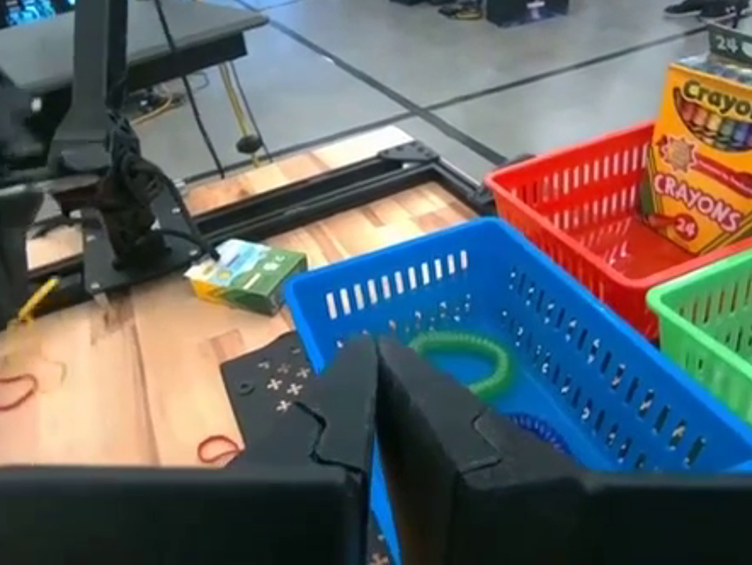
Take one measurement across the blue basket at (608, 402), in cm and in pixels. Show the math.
True span ~ 15.7 cm
Edge pixels: (329, 267), (725, 408)
Apparent span = sqrt((725 - 329)**2 + (408 - 267)**2) = 420 px
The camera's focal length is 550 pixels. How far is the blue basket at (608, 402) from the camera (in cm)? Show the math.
Depth = focal length * true span / apparent span = 550 * 15.7 / 420 = 20.6 cm
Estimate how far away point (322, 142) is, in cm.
290.4
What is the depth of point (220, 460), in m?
0.410
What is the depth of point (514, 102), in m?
2.959
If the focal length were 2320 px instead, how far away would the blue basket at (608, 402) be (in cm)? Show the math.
Depth = focal length * true span / apparent span = 2320 * 15.7 / 420 = 86.7 cm
